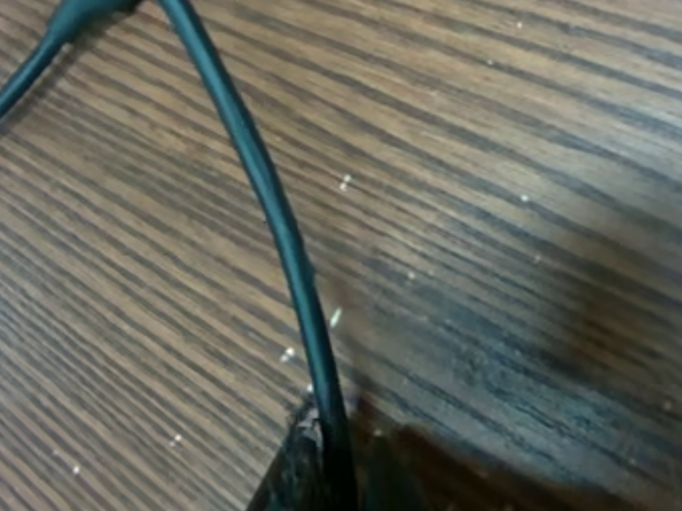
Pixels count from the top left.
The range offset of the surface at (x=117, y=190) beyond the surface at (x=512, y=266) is 0.034m.
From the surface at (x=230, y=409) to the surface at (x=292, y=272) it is 0.032m.
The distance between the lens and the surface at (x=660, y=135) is 0.093m.
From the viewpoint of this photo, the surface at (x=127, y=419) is 0.126m away.
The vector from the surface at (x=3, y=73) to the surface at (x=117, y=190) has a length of 0.048m.
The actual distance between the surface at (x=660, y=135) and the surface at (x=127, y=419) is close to 0.105m.
